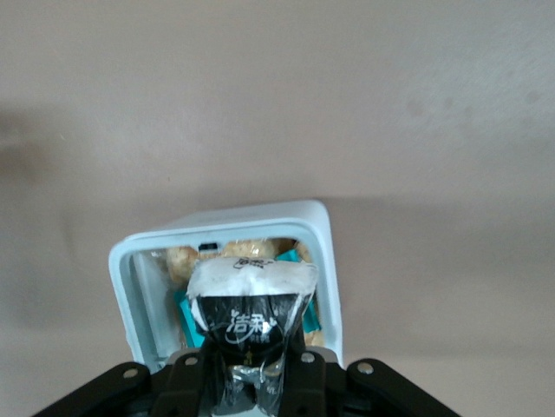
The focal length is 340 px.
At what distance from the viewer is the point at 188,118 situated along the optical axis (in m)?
0.321

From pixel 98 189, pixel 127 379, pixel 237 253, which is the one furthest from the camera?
pixel 98 189

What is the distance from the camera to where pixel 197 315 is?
12.0 centimetres

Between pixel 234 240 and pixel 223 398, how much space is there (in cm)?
10.1

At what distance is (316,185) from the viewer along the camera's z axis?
31.0 centimetres

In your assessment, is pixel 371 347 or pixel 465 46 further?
pixel 371 347

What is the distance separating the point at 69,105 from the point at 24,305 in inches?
9.67

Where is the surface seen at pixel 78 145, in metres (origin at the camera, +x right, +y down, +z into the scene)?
(-0.210, -0.067, 0.348)

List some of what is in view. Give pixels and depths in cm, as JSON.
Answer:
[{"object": "open bin", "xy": [325, 261], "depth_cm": 20.1}, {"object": "crumpled black foil wrapper", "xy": [251, 313], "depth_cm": 11.7}]

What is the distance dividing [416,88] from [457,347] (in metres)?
0.240

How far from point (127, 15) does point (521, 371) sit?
49.6cm

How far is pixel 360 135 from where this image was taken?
29.4cm

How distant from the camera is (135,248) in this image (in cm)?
21.6

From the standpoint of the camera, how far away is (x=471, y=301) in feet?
0.997

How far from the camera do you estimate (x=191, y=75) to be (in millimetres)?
312

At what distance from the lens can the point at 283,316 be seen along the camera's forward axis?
11.8cm

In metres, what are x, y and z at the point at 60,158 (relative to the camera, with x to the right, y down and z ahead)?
(-0.234, -0.055, 0.354)

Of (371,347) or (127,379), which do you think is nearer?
(127,379)
